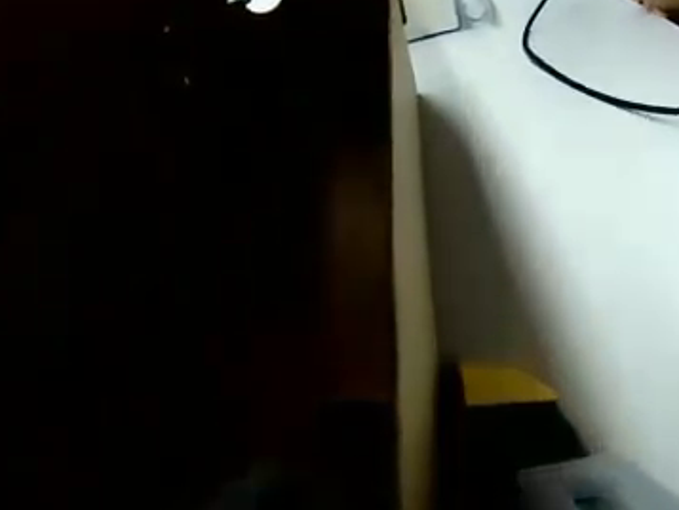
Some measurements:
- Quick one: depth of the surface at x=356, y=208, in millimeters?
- 191 mm.
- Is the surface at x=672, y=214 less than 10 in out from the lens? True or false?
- True.
